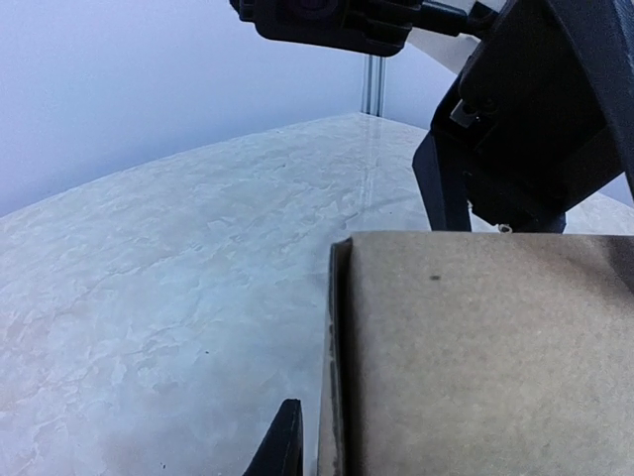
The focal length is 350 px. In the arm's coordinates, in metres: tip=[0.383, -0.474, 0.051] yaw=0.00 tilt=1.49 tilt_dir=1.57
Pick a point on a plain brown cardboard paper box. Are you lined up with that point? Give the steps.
Plain brown cardboard paper box: pixel (480, 349)
Spot straight below the gripper: (320, 462)
Gap right in the picture ≈ 0.025 m
Gap up in the picture ≈ -0.021 m (as if seen from straight overhead; perspective puts the point's pixel above the landing spot)
Picture right, in the arm's axes = (cos(yaw), sin(yaw)) = (cos(0.00), sin(0.00)) = (1.000, 0.000)
Picture up, in the arm's axes = (-sin(yaw), cos(yaw)) = (0.000, 1.000)
Move = gap right * picture right + gap up * picture up = 0.025 * (1.000, 0.000) + (-0.021) * (0.000, 1.000) = (0.025, -0.021) m
Target = tip + move = (0.383, -0.474) + (0.025, -0.021) = (0.408, -0.495) m
Length of the move = sqrt(0.025^2 + (-0.021)^2) = 0.033 m
Lined up (within 0.02 m)? 0.033 >= 0.02, so no
